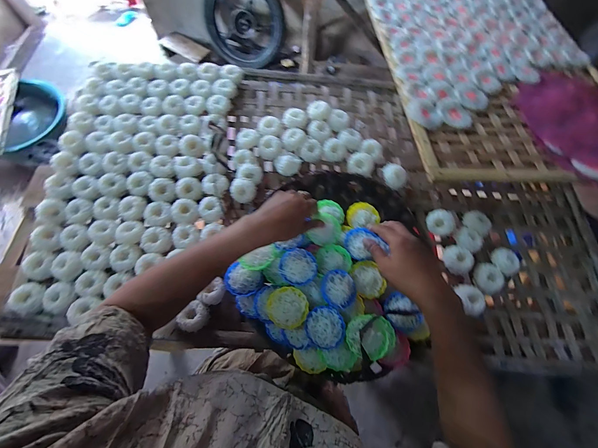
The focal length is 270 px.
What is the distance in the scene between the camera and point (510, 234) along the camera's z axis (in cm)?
56.0

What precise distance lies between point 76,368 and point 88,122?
0.56 m

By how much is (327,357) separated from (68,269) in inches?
18.34

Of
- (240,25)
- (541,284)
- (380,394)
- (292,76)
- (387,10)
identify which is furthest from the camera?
(240,25)

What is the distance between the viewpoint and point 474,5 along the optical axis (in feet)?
2.71

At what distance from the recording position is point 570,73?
729mm

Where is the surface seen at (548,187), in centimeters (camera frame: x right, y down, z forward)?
(57.4, -8.4, 61.0)

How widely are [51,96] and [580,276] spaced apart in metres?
2.62

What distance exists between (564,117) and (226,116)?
2.618 ft

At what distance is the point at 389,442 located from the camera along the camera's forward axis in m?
1.19

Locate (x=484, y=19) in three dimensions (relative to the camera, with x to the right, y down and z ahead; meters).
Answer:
(0.558, -0.617, 0.800)

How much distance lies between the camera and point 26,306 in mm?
444

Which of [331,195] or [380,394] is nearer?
[331,195]

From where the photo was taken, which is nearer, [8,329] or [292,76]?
[8,329]

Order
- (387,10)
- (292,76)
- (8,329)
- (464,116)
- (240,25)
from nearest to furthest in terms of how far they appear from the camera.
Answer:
(8,329)
(464,116)
(292,76)
(387,10)
(240,25)

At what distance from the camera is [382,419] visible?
1209 millimetres

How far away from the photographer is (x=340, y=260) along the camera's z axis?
18.06 inches

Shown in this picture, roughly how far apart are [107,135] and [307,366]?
24.23 inches

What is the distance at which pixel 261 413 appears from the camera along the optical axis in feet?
0.98

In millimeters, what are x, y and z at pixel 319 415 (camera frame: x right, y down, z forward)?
(25, 232, 321)

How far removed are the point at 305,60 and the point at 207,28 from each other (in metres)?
0.91

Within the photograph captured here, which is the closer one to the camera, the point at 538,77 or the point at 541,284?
the point at 541,284

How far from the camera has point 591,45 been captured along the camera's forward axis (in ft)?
5.02
